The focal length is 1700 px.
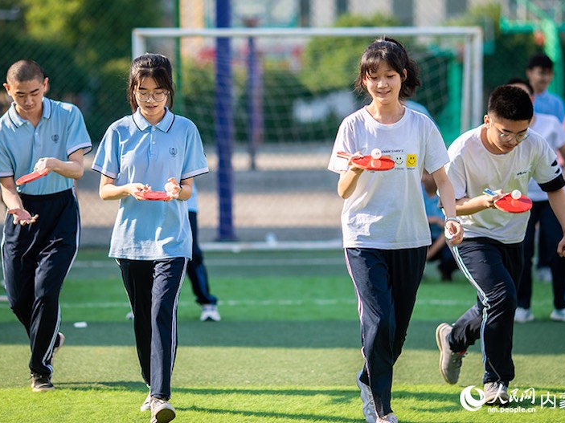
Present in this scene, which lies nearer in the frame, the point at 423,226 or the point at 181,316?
the point at 423,226

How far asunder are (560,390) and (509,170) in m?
1.45

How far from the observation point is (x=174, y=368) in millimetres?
11407

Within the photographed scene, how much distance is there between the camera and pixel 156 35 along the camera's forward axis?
21.4 meters

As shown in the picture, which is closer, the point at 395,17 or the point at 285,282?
the point at 285,282

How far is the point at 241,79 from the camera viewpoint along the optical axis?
46845 mm

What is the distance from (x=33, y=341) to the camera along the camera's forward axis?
1020 cm

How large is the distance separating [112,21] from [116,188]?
51232 mm

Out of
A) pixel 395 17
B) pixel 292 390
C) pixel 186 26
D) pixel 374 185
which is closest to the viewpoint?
pixel 374 185

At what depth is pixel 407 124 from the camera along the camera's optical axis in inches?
345

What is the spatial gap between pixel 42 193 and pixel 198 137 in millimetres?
1488

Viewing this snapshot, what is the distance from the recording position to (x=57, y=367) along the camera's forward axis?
451 inches

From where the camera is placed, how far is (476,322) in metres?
9.90

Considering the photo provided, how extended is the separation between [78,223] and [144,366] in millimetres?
1551

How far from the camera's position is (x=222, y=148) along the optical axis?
23.2m

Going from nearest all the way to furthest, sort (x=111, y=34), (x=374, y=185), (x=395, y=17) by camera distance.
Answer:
(x=374, y=185) → (x=111, y=34) → (x=395, y=17)

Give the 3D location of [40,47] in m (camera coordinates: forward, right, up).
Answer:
(49.32, -7.00, 4.74)

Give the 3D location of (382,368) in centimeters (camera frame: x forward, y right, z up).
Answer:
(859, 50, -79)

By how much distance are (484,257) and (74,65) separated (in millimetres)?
43965

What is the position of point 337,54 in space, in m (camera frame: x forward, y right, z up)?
(48.69, 1.56, 4.48)

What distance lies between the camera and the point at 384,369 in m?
8.59

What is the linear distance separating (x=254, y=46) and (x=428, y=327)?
1997 centimetres
